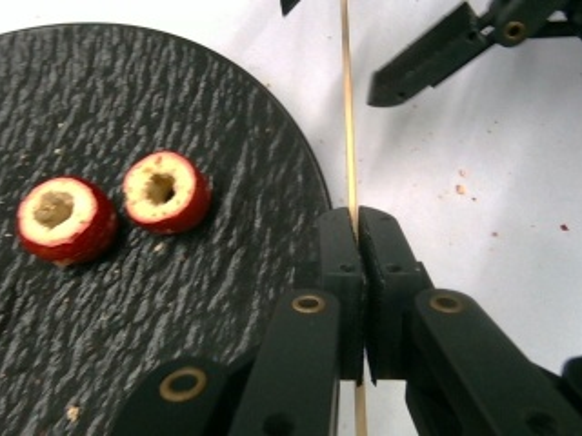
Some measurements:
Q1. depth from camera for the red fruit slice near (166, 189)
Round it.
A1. 0.14 m

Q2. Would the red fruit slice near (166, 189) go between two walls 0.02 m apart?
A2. no

